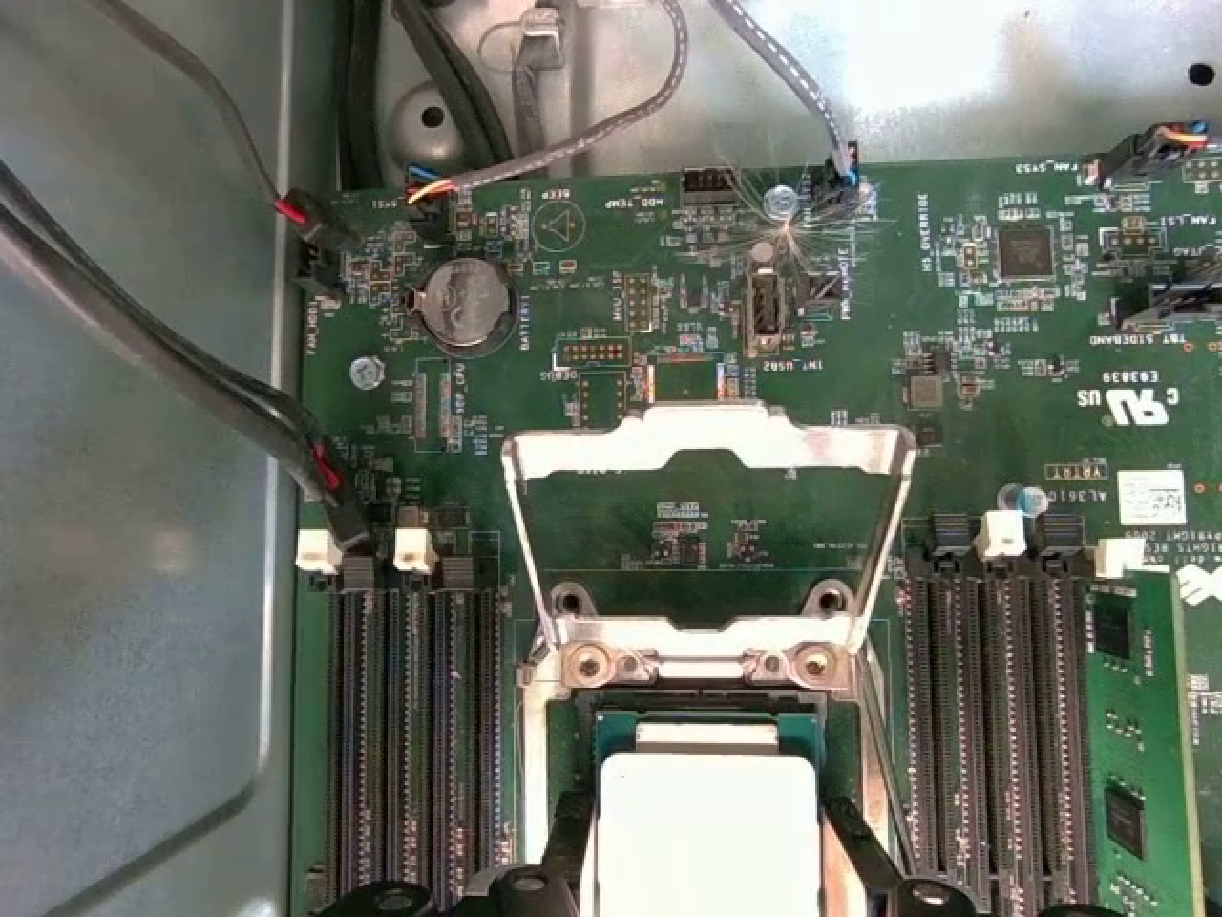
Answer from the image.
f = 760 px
<question>Width across the chip at (1024,247), please. I need it in cm.</question>
<answer>1.1 cm</answer>
<question>What's the camera depth reading for the circuit board at (948,306)?
1: 8.1 cm 2: 16.3 cm</question>
<answer>2</answer>
<question>Along the viewing direction, how far away is the chip at (1024,247)?
1: 4.0 cm 2: 33.0 cm 3: 16.3 cm 4: 8.1 cm</question>
<answer>3</answer>
